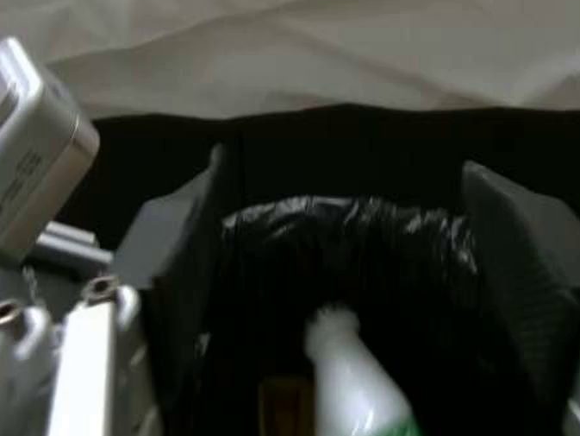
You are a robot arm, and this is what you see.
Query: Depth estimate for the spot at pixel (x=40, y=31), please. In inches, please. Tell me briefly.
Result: Maybe 14.5 inches.
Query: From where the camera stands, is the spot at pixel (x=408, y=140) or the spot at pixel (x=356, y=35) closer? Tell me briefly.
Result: Should be the spot at pixel (x=356, y=35).
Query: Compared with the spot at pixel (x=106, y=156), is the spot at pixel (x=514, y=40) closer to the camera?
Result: Yes
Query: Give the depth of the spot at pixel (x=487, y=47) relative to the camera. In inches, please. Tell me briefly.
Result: 15.6 inches, roughly.
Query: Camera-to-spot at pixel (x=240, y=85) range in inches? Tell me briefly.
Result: Roughly 16.1 inches from the viewpoint.
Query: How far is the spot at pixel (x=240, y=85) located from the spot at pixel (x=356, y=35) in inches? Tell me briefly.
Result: 4.6 inches
